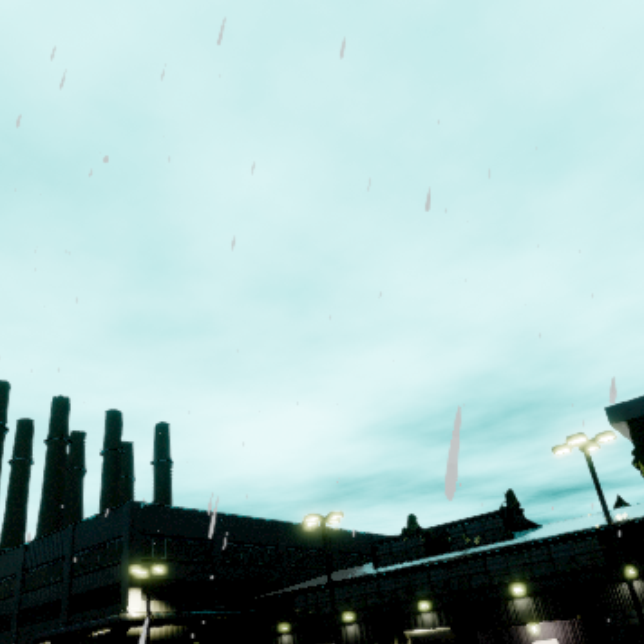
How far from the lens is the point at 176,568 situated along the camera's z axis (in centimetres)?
4222

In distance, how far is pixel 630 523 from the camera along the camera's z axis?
29729 millimetres

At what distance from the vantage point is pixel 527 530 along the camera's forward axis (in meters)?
38.2

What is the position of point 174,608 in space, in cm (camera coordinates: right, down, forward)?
(-1096, 2163, 4059)

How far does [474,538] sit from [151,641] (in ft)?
77.2

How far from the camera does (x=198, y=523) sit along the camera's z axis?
4570 cm

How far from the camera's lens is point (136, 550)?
4010 cm

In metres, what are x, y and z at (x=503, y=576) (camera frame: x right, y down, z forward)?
(10.63, 15.25, 32.73)

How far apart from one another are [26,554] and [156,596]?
16.9 metres

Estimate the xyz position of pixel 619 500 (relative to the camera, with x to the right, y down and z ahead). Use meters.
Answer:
(35.58, 22.10, 68.11)

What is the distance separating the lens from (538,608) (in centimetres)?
3083

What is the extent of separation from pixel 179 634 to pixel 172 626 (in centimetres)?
83

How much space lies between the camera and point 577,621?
31152 mm

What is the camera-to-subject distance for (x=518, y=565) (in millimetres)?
32453

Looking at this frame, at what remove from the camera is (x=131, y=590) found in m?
38.4
